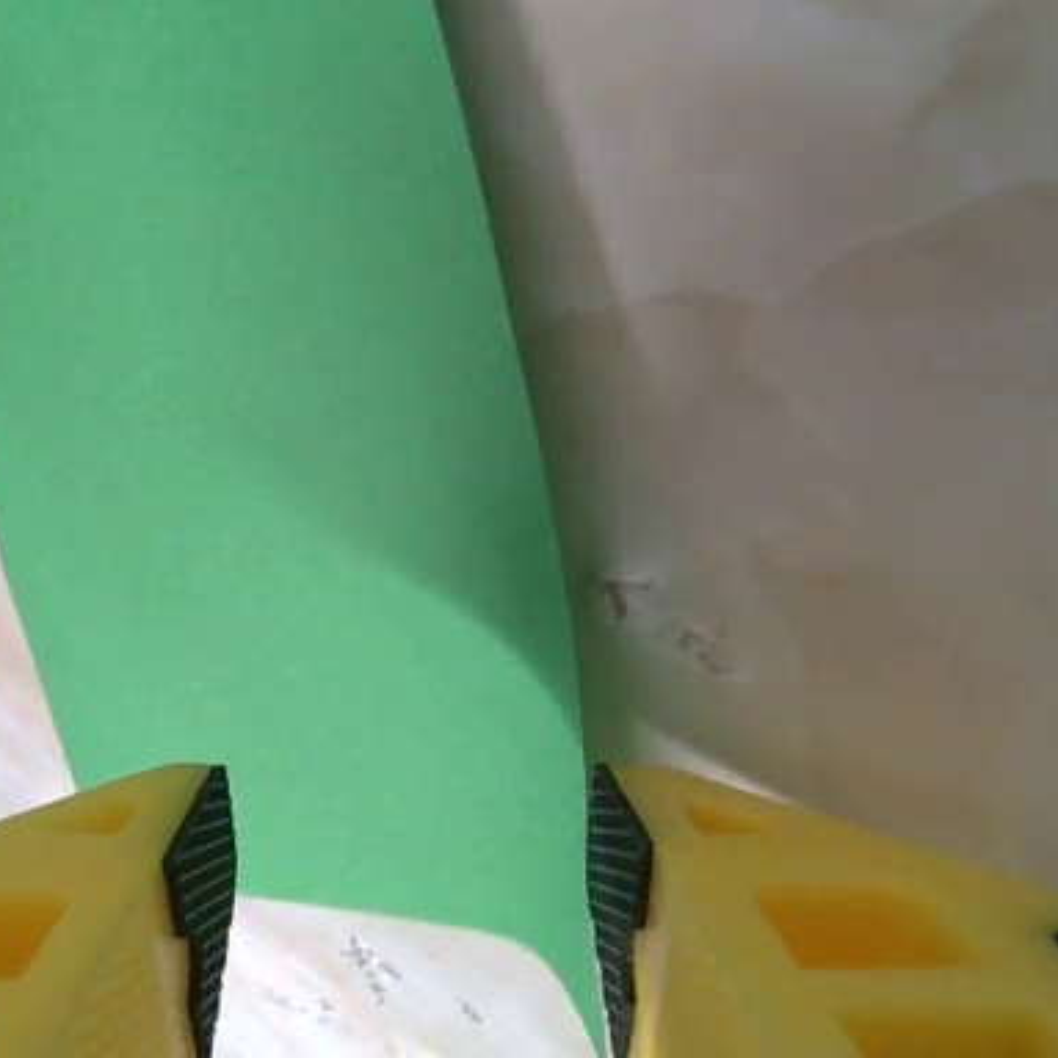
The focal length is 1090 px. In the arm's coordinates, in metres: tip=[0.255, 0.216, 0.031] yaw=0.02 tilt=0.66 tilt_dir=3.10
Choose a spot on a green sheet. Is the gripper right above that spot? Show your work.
Green sheet: pixel (158, 92)
Where the gripper would land: (541, 691)
Offset right in the image ~ -0.047 m
Offset up in the image ~ 0.055 m
Image right, in the arm's axes = (cos(yaw), sin(yaw)) = (cos(0.02), sin(0.02)) = (1.000, 0.020)
Image up, in the arm's axes = (-sin(yaw), cos(yaw)) = (-0.020, 1.000)
Move = offset right * image right + offset up * image up = -0.047 * (1.000, 0.020) + 0.055 * (-0.020, 1.000) = (-0.048, 0.054) m
Target = tip + move = (0.255, 0.216) + (-0.048, 0.054) = (0.207, 0.270) m
Distance to move = sqrt((-0.048)**2 + 0.054**2) = 0.072 m
Lined up (within 0.02 m)? 0.072 >= 0.02, so no
